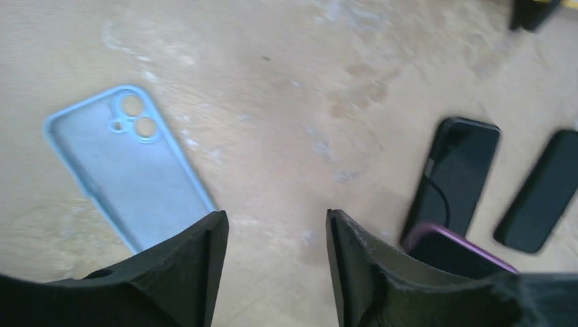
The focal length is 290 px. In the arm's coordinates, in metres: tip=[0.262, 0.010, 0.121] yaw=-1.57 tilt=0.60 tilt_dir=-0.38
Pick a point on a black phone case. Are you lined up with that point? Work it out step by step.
Black phone case: at (466, 139)
Where the gripper would land if lowered vertically: (251, 160)
Gap right in the picture ≈ 0.211 m
Gap up in the picture ≈ 0.012 m
Picture right, in the arm's axes = (cos(yaw), sin(yaw)) = (cos(-1.57), sin(-1.57)) = (0.001, -1.000)
Picture up, in the arm's axes = (-sin(yaw), cos(yaw)) = (1.000, 0.001)
Move = gap right × picture right + gap up × picture up = 0.211 × (0.001, -1.000) + 0.012 × (1.000, 0.001) = (0.012, -0.211) m
Target = tip + move = (0.262, 0.010) + (0.012, -0.211) = (0.274, -0.201) m
Length of the move = √(0.012² + (-0.211)²) = 0.211 m
Lined up (within 0.02 m)? 0.211 ≥ 0.02, so no
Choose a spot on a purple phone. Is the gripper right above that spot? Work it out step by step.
Purple phone: at (432, 243)
Where the gripper would land if lowered vertically: (251, 160)
Gap right in the picture ≈ 0.181 m
Gap up in the picture ≈ -0.094 m
Picture right, in the arm's axes = (cos(yaw), sin(yaw)) = (cos(-1.57), sin(-1.57)) = (0.001, -1.000)
Picture up, in the arm's axes = (-sin(yaw), cos(yaw)) = (1.000, 0.001)
Move = gap right × picture right + gap up × picture up = 0.181 × (0.001, -1.000) + (-0.094) × (1.000, 0.001) = (-0.094, -0.181) m
Target = tip + move = (0.262, 0.010) + (-0.094, -0.181) = (0.168, -0.171) m
Length of the move = √((-0.094)² + (-0.181)²) = 0.204 m
Lined up (within 0.02 m)? 0.204 ≥ 0.02, so no
